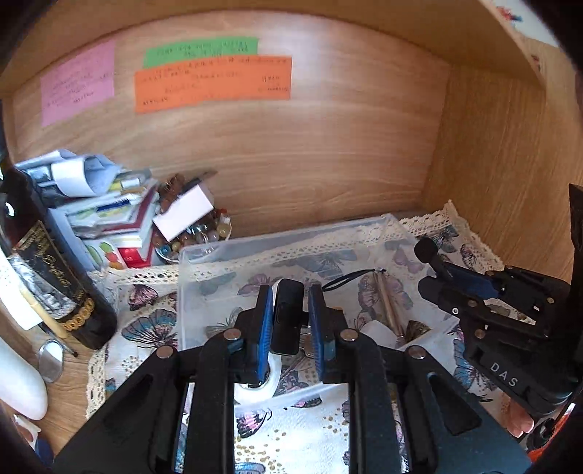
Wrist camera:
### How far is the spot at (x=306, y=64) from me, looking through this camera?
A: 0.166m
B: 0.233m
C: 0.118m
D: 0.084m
B

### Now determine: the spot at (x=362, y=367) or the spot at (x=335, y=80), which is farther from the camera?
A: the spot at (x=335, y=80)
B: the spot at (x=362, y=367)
A

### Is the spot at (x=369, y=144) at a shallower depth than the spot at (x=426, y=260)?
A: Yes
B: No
B

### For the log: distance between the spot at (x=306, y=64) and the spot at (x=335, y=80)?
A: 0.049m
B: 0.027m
A

